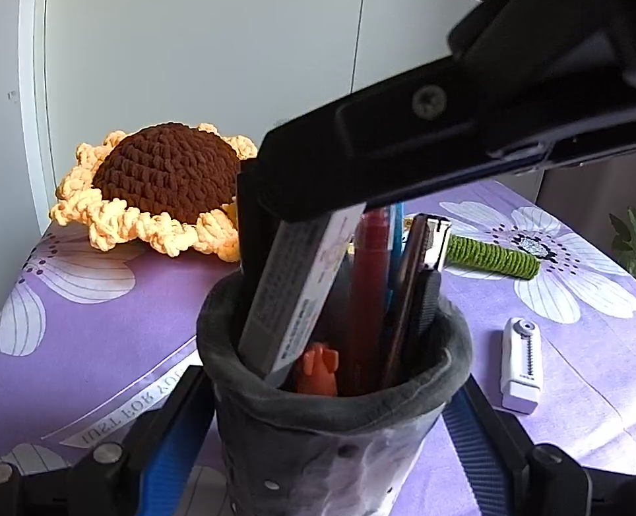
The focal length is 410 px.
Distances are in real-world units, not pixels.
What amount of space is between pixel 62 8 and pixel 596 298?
78.5 centimetres

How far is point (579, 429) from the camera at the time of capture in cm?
18.0

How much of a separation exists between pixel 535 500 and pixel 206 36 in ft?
2.15

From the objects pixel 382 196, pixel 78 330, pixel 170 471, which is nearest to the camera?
pixel 382 196

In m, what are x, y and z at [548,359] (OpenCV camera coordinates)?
(0.154, 0.067, 0.233)

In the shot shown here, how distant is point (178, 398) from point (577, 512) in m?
0.10

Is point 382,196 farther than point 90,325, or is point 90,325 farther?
point 90,325

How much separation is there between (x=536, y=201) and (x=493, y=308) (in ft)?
2.65

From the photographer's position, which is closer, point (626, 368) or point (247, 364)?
point (247, 364)

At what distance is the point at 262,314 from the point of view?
8.4 cm

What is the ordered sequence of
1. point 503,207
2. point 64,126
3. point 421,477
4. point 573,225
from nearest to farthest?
point 421,477 → point 503,207 → point 64,126 → point 573,225

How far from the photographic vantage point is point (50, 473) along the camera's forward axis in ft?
0.22

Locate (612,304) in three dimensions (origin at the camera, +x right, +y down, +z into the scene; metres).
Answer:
(0.270, 0.041, 0.298)

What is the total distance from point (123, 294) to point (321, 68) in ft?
1.70

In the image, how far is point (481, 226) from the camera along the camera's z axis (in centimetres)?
40.9

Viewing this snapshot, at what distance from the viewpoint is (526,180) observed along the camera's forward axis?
88.2 cm

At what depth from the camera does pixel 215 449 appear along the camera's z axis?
0.16 metres

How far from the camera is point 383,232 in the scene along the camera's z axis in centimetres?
9.4

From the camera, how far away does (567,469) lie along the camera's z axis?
64mm

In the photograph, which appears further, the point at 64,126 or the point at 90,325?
the point at 64,126

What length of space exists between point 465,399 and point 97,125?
65.6cm

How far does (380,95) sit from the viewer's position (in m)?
0.05

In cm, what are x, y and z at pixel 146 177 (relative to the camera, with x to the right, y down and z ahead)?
(-12.8, -6.0, 27.8)
